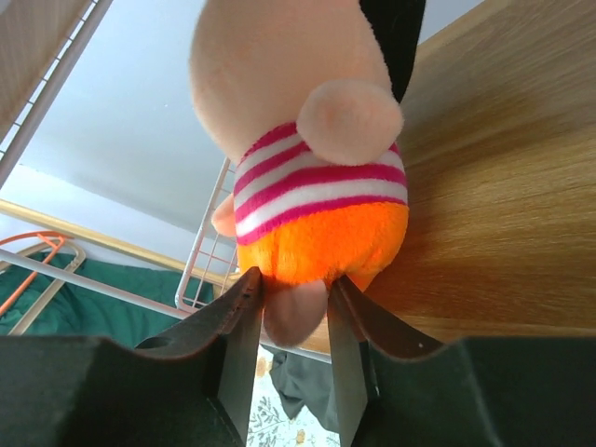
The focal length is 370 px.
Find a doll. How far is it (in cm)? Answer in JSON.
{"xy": [292, 97], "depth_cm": 12.6}
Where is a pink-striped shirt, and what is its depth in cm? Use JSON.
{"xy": [284, 183], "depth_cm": 12.9}
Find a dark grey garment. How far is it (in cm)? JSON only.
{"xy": [303, 381], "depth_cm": 50.8}
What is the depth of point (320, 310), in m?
0.13
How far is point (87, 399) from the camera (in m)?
0.04
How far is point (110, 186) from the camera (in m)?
0.75
